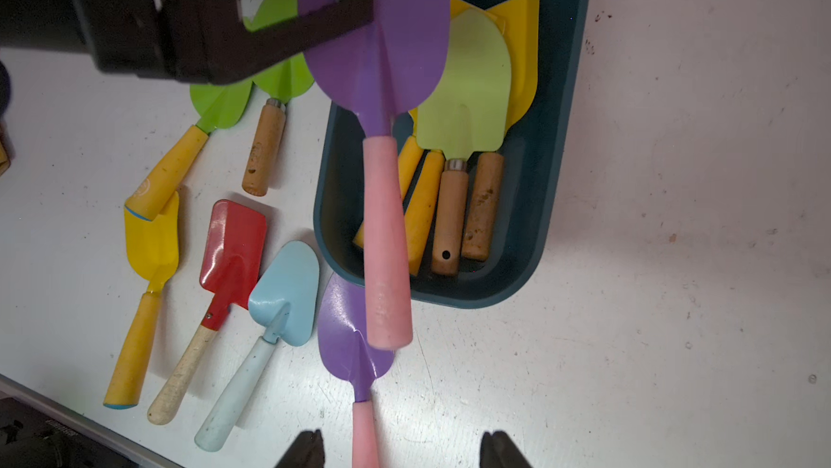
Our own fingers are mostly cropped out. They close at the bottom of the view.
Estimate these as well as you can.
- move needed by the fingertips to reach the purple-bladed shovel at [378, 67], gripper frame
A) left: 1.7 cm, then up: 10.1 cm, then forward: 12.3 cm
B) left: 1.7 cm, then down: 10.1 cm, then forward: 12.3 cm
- A)
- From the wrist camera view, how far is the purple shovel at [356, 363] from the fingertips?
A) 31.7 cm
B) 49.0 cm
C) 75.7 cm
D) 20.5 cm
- D)
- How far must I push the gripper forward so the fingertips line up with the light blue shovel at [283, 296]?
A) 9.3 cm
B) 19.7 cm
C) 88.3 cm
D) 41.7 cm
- B)
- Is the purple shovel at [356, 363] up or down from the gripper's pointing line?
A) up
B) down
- B)
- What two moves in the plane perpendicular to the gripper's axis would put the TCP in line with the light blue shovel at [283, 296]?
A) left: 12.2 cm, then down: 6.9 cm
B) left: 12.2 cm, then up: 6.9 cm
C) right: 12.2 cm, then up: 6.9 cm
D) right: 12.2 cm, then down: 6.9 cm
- A)
